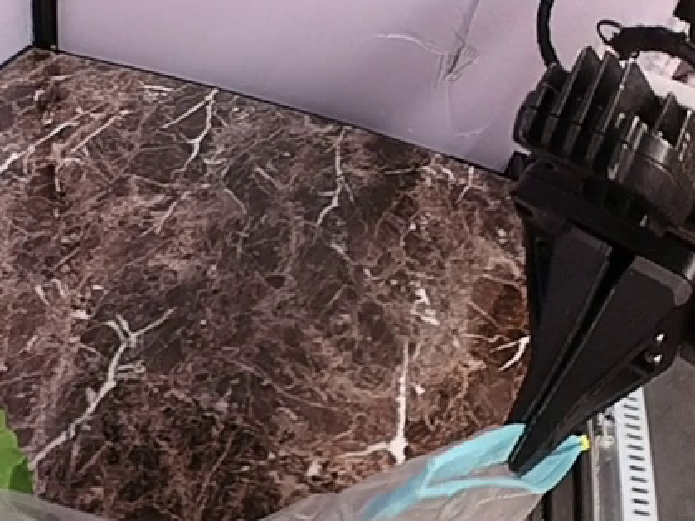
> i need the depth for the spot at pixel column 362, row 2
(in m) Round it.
Somewhere near 0.67 m.
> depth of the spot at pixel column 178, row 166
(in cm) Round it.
The spot at pixel column 178, row 166 sits about 57 cm away.
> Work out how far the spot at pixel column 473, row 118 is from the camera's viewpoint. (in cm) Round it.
Looks like 75 cm.
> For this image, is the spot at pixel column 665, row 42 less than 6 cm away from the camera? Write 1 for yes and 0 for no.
0
